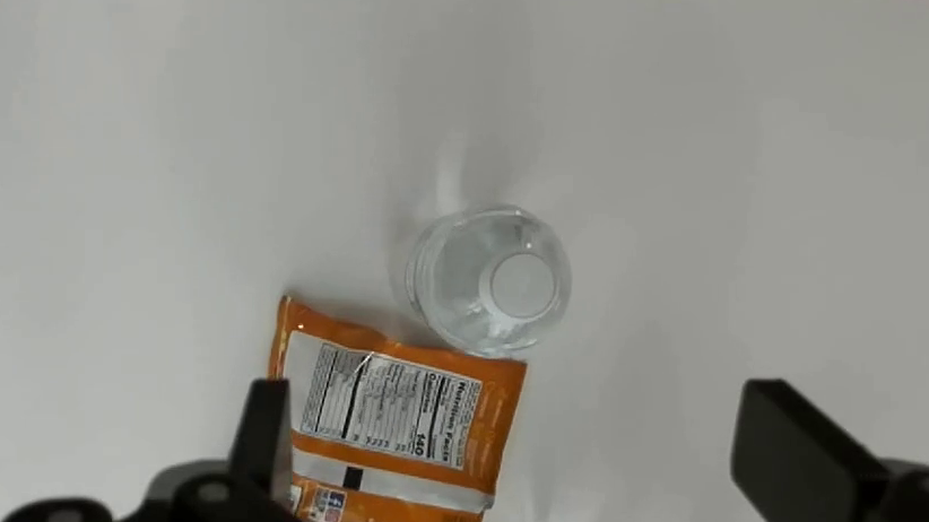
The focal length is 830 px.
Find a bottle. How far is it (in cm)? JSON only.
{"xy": [520, 287], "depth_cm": 30.3}
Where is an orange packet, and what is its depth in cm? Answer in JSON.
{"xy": [414, 412], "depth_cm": 47.2}
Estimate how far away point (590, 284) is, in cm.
49.5
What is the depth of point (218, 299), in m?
0.483
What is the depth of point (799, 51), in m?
0.490
